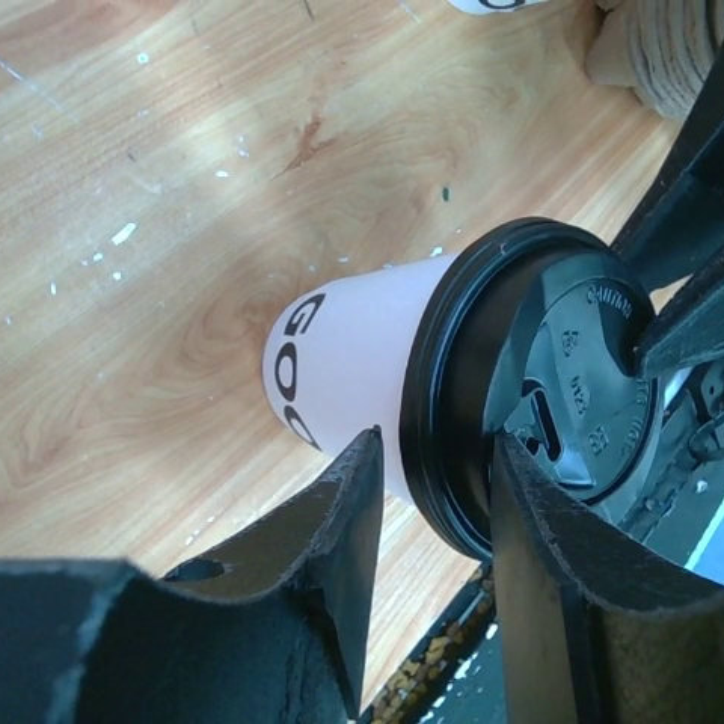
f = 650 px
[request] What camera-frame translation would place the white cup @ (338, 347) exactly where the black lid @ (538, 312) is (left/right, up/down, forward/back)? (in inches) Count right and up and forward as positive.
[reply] 2.0, 0.3, -1.4
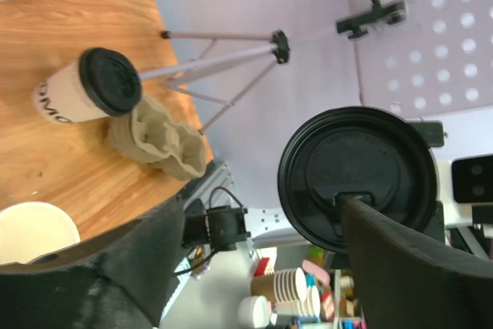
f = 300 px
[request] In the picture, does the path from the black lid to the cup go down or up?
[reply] up
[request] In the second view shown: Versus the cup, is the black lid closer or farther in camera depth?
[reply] closer
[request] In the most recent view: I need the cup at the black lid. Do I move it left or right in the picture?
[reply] right
